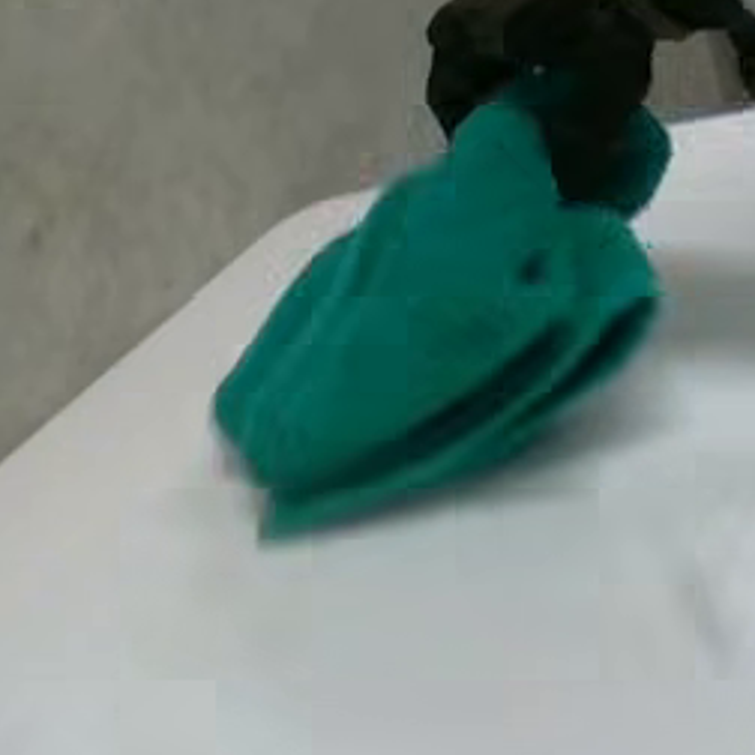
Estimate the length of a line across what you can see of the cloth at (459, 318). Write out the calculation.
Actual size ≈ 24.2 cm
Edges: (264, 493), (664, 136)
Size in pixels = √((664 - 264)² + (493 - 136)²) = 536 px
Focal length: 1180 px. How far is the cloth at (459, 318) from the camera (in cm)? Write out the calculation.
Distance = focal length × actual size / size in pixels = 1180 × 24.2 / 536 = 53.3 cm
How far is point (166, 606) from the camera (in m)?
0.506
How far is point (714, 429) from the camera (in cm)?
44.8
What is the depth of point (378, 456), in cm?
50.8
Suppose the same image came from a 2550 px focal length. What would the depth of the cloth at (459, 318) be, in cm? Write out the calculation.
Distance = focal length × actual size / size in pixels = 2550 × 24.2 / 536 = 115.1 cm
